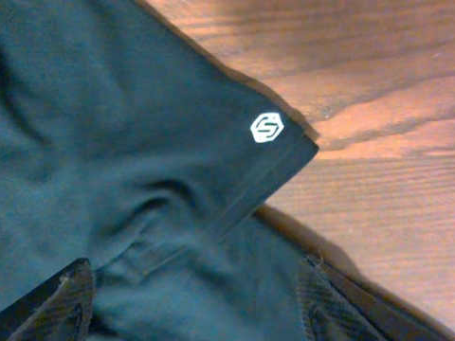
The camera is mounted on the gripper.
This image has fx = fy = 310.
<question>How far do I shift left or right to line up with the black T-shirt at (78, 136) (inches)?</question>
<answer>3.0 inches left.</answer>
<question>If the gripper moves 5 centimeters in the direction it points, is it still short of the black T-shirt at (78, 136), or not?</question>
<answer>Yes</answer>
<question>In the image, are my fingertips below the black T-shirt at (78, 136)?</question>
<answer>Yes.</answer>
